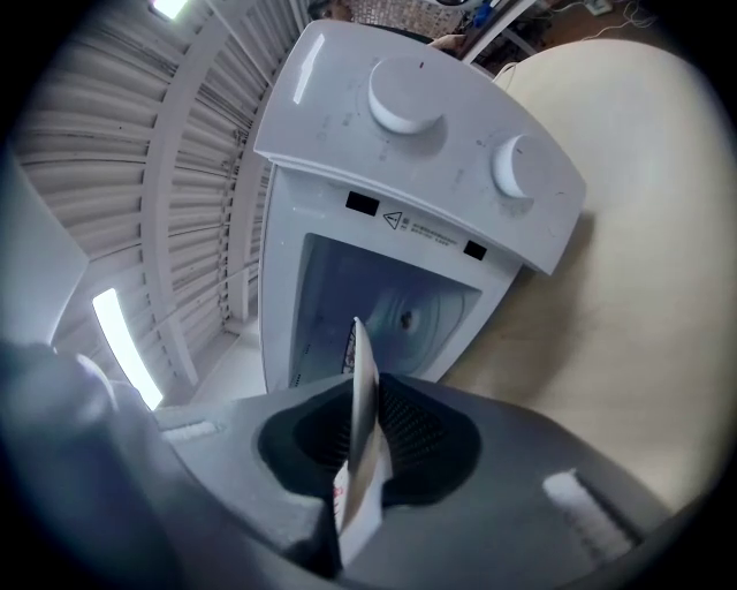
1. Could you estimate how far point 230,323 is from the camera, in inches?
Close to 104.5 in.
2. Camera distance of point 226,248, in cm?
I'd estimate 221.5 cm.
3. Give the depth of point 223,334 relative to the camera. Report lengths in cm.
248.1 cm from the camera.
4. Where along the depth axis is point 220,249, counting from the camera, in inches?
Somewhere near 82.1 in.
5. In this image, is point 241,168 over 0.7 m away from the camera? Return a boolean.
true
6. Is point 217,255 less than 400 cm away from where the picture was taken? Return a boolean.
true
